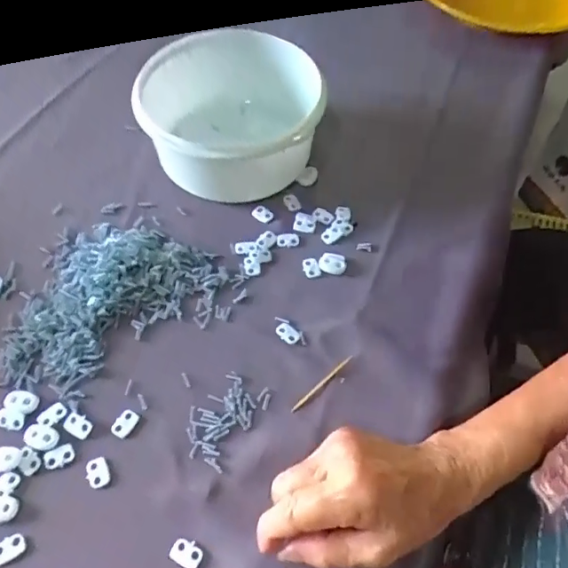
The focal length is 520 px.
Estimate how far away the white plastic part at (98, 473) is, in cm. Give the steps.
Edges: (98, 457), (98, 489)
Real span ≈ 2.1 cm
Span in pixels = 489 - 457 = 32 px
Distance = focal length * real span / span in pixels = 520 * 2.1 / 32 = 34.1 cm
